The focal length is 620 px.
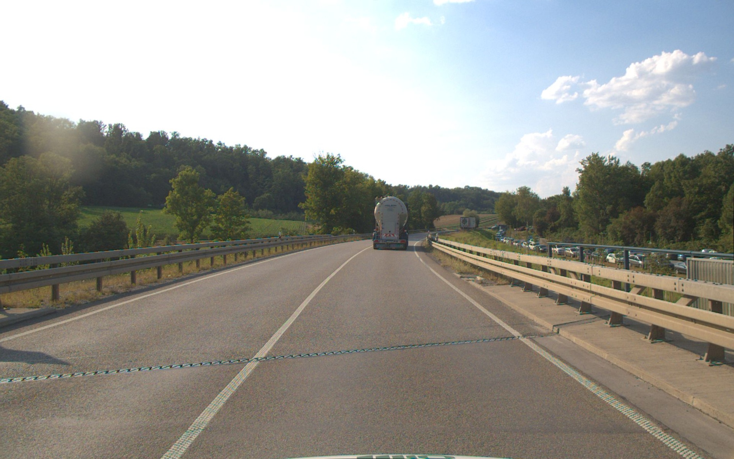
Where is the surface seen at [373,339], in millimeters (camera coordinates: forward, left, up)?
(8864, -4, -1551)

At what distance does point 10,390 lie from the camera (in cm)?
592

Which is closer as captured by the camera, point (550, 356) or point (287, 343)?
point (550, 356)

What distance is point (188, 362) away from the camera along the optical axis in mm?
7145

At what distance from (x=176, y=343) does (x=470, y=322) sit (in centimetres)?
496

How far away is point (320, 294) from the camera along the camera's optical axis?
14.5 meters

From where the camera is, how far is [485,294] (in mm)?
15022

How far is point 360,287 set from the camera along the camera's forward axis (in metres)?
16.4

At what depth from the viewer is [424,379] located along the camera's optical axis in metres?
6.55

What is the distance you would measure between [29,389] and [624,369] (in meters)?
6.23

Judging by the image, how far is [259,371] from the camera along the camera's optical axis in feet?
22.3

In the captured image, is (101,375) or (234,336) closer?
(101,375)

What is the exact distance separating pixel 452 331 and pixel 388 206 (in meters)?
35.9

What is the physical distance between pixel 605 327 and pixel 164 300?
29.2 ft

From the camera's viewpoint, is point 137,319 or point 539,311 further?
point 539,311

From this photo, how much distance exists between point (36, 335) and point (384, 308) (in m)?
6.08

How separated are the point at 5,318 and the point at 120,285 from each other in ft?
23.6

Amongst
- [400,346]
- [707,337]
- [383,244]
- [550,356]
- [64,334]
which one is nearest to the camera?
[707,337]

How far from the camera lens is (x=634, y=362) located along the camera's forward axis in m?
6.97

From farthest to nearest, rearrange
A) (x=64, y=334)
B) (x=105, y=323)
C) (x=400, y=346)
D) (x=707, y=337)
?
(x=105, y=323)
(x=64, y=334)
(x=400, y=346)
(x=707, y=337)

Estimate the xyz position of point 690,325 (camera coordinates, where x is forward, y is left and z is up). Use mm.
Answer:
(6727, -3459, -1038)

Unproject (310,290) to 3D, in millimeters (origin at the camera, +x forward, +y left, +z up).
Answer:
(15467, 1575, -1531)

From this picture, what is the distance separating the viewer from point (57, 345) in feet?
26.7
